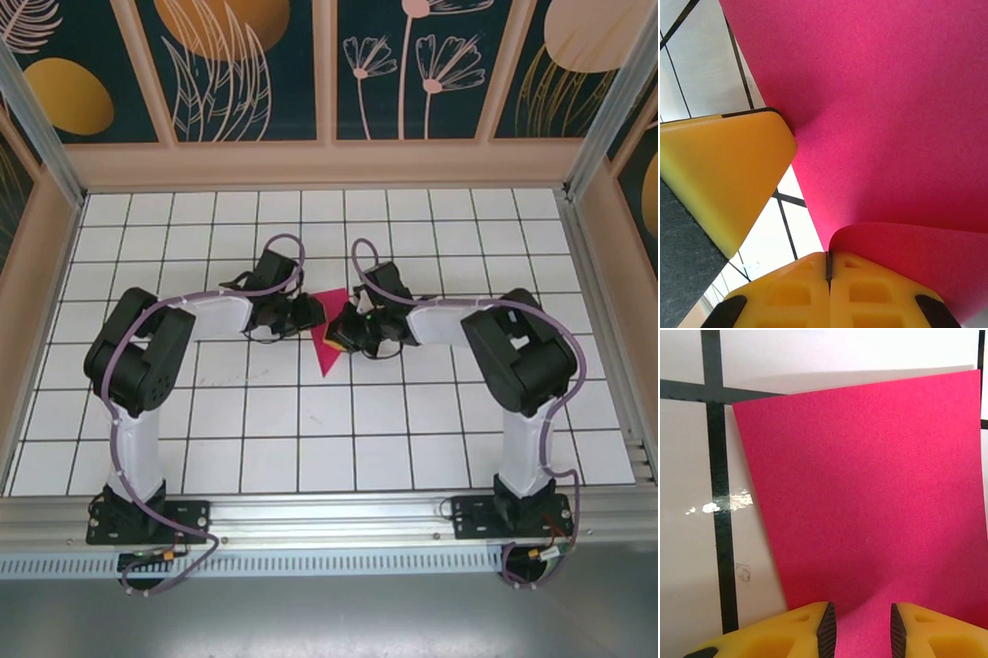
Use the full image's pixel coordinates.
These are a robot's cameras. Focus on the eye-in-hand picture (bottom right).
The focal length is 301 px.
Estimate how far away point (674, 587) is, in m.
0.069
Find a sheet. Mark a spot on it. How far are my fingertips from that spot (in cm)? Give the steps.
Where the fingertips would meet: at (862, 615), depth ≈ 9.4 cm
Sheet: at (874, 496), depth ≈ 9.8 cm
Forward = object depth - fingertip depth = 9.8 - 9.4 = 0.4 cm
Right of the fingertips ≈ 0.4 cm
Down from the fingertips ≈ -3.7 cm
Distance = √(forward² + right² + down²) = √(0.4² + 0.4² + (-3.7)²) = 3.7 cm
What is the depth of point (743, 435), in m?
0.074
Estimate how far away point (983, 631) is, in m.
0.072
